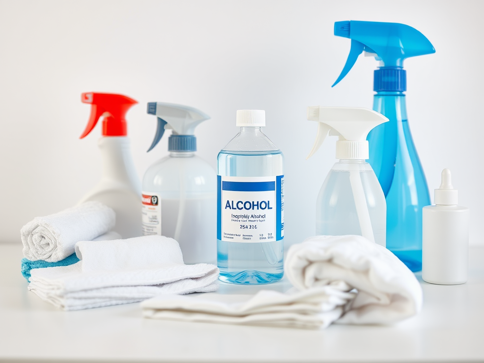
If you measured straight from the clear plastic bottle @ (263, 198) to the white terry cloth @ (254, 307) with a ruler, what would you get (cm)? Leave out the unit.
16.4
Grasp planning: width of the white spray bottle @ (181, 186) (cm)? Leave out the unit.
9.5
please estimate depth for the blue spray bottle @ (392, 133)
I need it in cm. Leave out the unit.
93.9
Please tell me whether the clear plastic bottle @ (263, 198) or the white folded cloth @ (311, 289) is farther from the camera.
clear plastic bottle
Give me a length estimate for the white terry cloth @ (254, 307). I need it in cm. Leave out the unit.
20.1
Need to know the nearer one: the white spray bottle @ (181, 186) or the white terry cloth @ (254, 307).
white terry cloth
